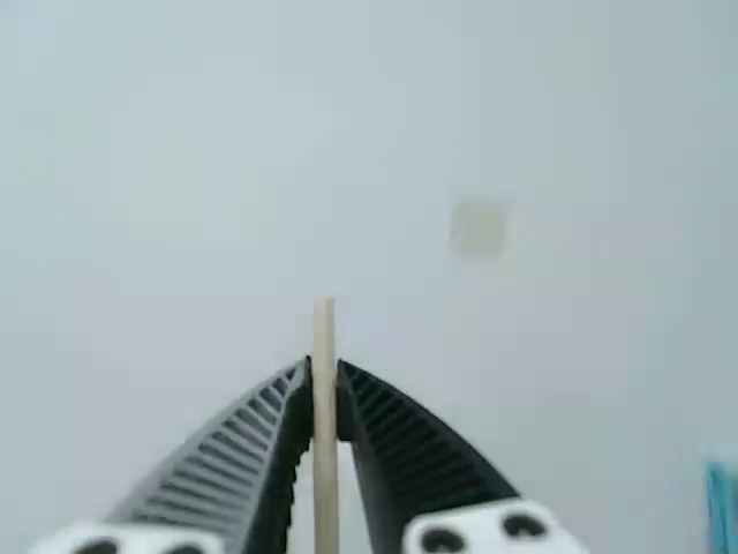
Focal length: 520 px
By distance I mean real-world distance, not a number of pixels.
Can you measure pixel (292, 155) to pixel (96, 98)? 148 millimetres
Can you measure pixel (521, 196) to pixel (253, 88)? 243 millimetres
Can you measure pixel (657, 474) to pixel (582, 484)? 79 millimetres
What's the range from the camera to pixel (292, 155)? 424 millimetres
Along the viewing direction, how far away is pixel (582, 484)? 507 millimetres
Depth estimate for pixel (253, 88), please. 408 millimetres
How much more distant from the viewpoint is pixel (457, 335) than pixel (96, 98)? 82 millimetres
